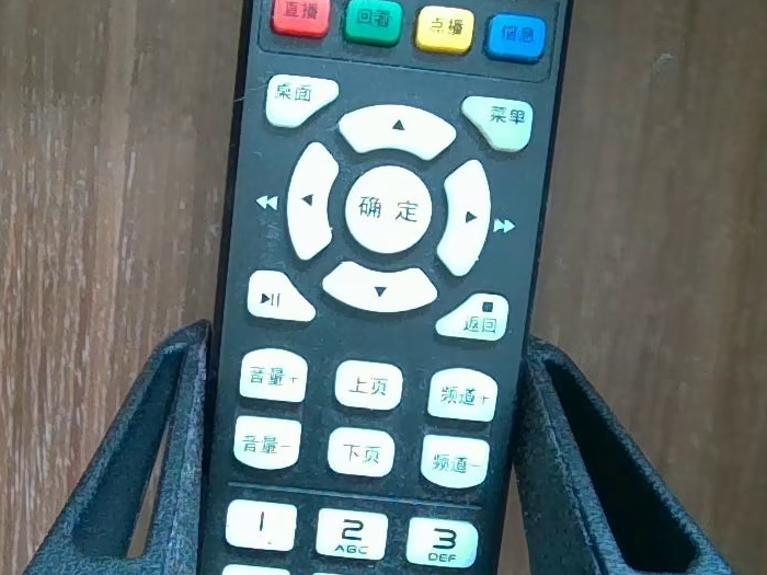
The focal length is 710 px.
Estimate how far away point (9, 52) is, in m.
0.147
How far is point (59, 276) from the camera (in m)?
0.154
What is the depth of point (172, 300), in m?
0.152
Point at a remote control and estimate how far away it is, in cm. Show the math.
Pixel: (400, 73)
Endpoints: (215, 335), (518, 366)
Size in the image = sqrt((518 - 215)^2 + (366 - 335)^2) = 305 px
Physical size ≈ 4.6 cm
Depth = focal length * physical size / size in the image = 710 * 4.6 / 305 = 10.7 cm
